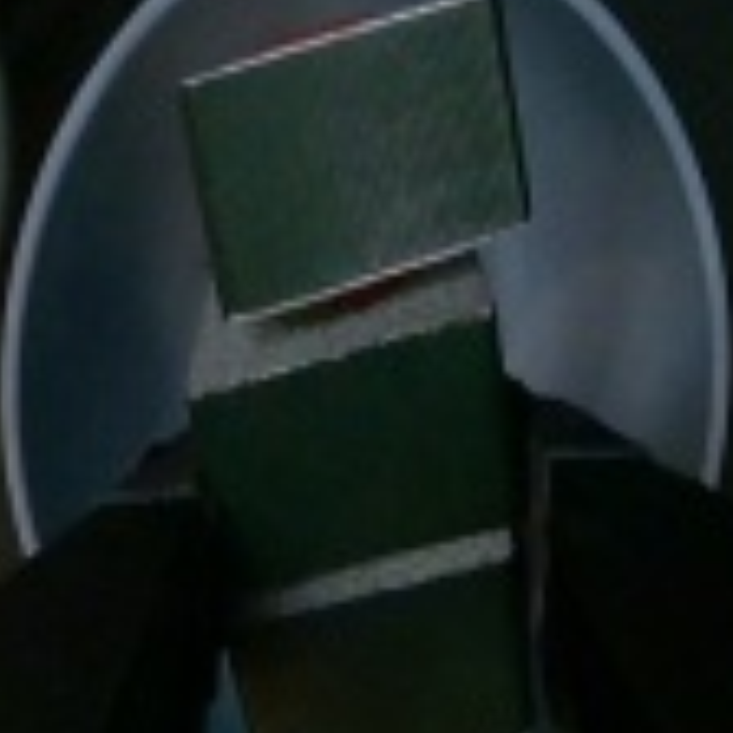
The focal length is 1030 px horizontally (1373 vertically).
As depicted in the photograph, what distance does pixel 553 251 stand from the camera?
0.21m

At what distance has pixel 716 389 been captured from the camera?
0.18 metres

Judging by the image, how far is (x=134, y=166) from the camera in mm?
175

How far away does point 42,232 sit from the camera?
0.15m

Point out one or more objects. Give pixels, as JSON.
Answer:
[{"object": "green sushi roll", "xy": [356, 153]}]

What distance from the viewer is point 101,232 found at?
176 mm

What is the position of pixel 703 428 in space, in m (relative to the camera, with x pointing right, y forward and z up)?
(0.058, 0.181, -0.008)

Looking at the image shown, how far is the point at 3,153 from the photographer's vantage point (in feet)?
0.54

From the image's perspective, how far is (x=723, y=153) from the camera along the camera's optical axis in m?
0.22

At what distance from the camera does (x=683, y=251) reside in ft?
0.60
